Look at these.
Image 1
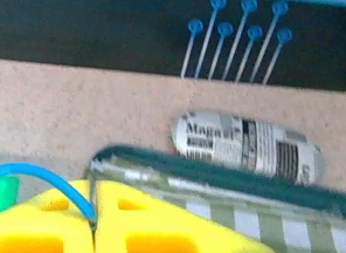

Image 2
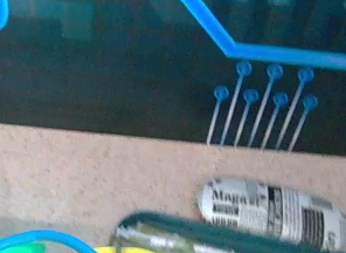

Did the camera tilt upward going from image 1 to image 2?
yes

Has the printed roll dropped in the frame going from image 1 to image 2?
yes

